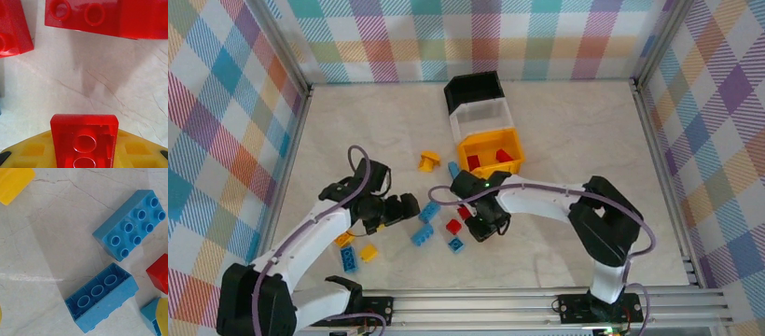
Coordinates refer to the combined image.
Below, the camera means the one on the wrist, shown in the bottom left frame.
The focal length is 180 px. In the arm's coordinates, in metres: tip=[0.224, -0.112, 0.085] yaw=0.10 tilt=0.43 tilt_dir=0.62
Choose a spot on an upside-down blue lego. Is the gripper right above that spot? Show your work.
Upside-down blue lego: pixel (101, 296)
Spot straight below the gripper: (48, 263)
Error right in the image ≈ 0.042 m
Error up in the image ≈ -0.030 m
Image right, in the arm's axes = (cos(yaw), sin(yaw)) = (cos(0.10), sin(0.10)) = (0.995, 0.100)
Image up, in the arm's axes = (-sin(yaw), cos(yaw)) = (-0.100, 0.995)
Move = error right × image right + error up × image up = 0.042 × (0.995, 0.100) + (-0.030) × (-0.100, 0.995) = (0.045, -0.026) m
Goal = tip + move = (0.224, -0.112) + (0.045, -0.026) = (0.269, -0.138) m
Length of the move = √(0.045² + (-0.026)²) = 0.052 m
Lined up (within 0.02 m)? 0.052 ≥ 0.02, so no
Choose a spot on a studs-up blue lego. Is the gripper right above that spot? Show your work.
Studs-up blue lego: pixel (131, 225)
Spot straight below the gripper: (48, 263)
Error right in the image ≈ 0.067 m
Error up in the image ≈ 0.034 m
Image right, in the arm's axes = (cos(yaw), sin(yaw)) = (cos(0.10), sin(0.10)) = (0.995, 0.100)
Image up, in the arm's axes = (-sin(yaw), cos(yaw)) = (-0.100, 0.995)
Move = error right × image right + error up × image up = 0.067 × (0.995, 0.100) + 0.034 × (-0.100, 0.995) = (0.063, 0.041) m
Goal = tip + move = (0.224, -0.112) + (0.063, 0.041) = (0.287, -0.071) m
Length of the move = √(0.063² + 0.041²) = 0.075 m
Lined up (within 0.02 m)? 0.075 ≥ 0.02, so no
